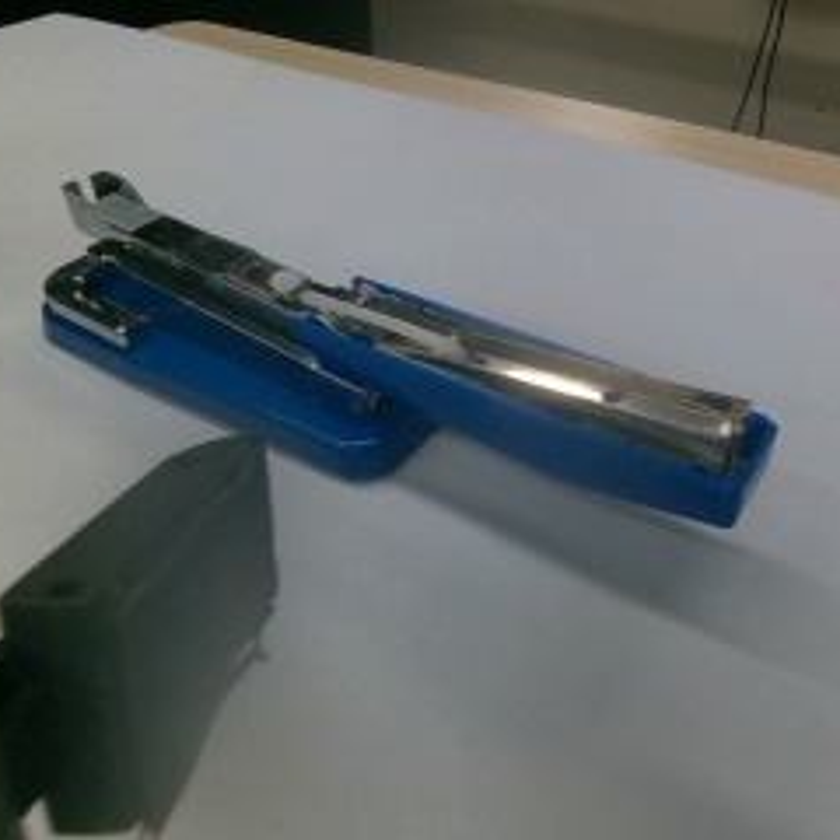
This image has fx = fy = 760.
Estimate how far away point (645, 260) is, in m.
0.270
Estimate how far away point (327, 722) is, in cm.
14.1
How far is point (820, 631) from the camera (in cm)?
15.6
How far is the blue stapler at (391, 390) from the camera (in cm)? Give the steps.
Physical size: about 4.5 cm
Endpoints: (361, 476), (423, 301)
Size in the image = sqrt((423 - 361)^2 + (476 - 301)^2) = 186 px
Depth = focal length * physical size / size in the image = 760 * 4.5 / 186 = 18.4 cm
